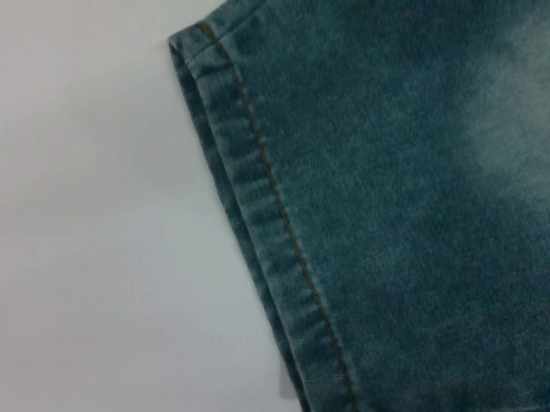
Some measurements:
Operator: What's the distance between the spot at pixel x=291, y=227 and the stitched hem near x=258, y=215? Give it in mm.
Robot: 14 mm
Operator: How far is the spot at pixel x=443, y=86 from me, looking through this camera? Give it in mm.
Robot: 184 mm
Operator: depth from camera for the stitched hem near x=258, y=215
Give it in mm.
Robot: 201 mm
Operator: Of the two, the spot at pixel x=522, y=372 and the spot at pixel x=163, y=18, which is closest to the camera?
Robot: The spot at pixel x=522, y=372
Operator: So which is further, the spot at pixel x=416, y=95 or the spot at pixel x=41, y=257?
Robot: The spot at pixel x=41, y=257
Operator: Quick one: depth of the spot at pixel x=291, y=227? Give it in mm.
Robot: 198 mm
